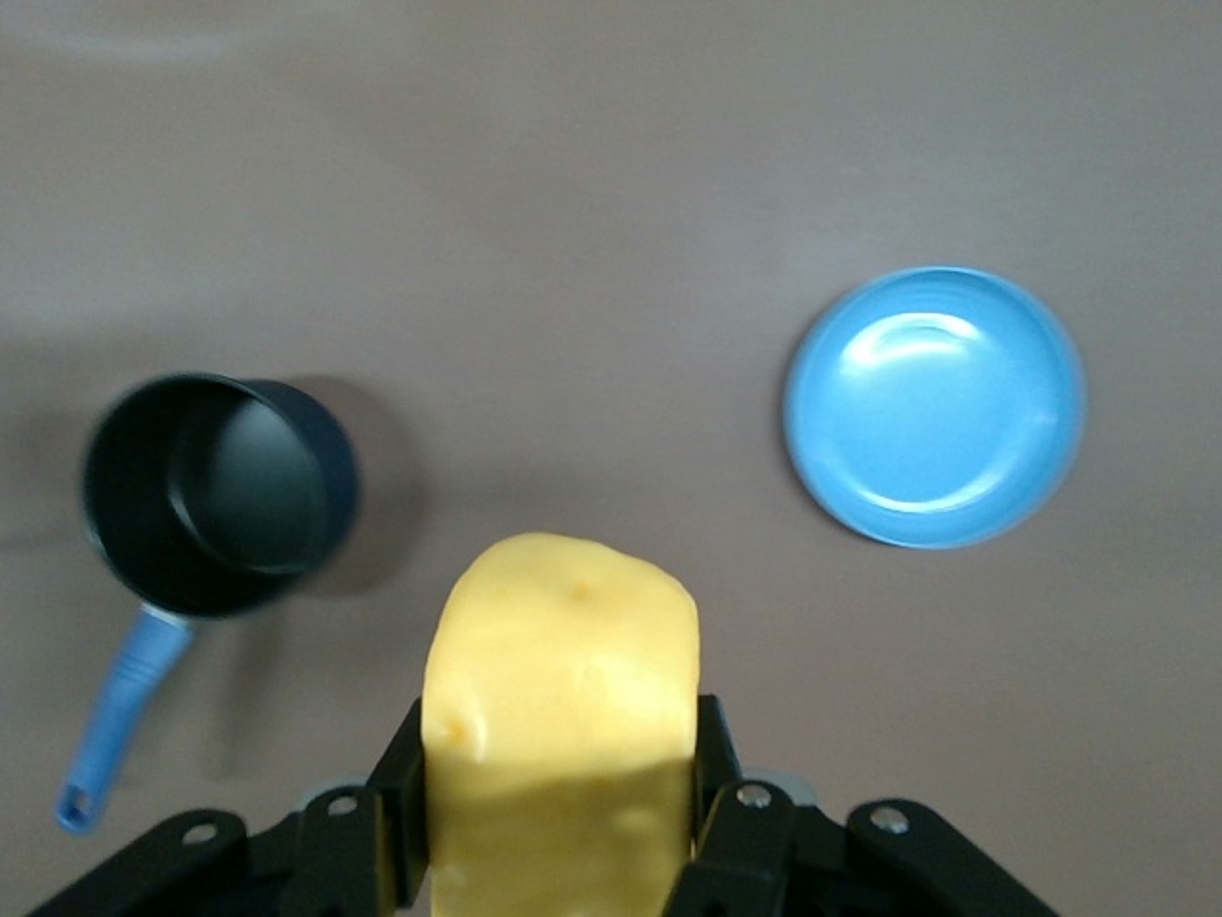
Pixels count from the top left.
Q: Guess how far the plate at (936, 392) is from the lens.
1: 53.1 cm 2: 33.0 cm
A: 1: 53.1 cm
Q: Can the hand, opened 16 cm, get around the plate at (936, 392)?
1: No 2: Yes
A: 1: No
